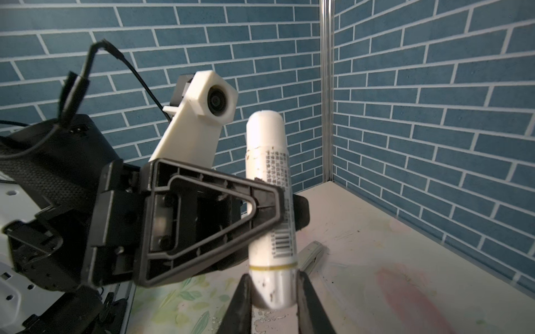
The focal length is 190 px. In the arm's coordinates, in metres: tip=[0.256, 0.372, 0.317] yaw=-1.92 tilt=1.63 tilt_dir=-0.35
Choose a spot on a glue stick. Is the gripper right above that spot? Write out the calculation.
Glue stick: pixel (270, 161)
Spot straight below the gripper: (270, 282)
Gap right in the picture ≈ 0.006 m
Gap up in the picture ≈ 0.027 m
Picture right, in the arm's axes = (cos(yaw), sin(yaw)) = (cos(-1.92), sin(-1.92)) = (-0.342, -0.940)
Picture up, in the arm's axes = (-sin(yaw), cos(yaw)) = (0.940, -0.342)
Move = gap right × picture right + gap up × picture up = 0.006 × (-0.342, -0.940) + 0.027 × (0.940, -0.342) = (0.023, -0.015) m
Goal = tip + move = (0.256, 0.372) + (0.023, -0.015) = (0.279, 0.357) m
Length of the move = √(0.023² + (-0.015)²) = 0.027 m
Lined up (within 0.02 m)? 0.027 ≥ 0.02, so no
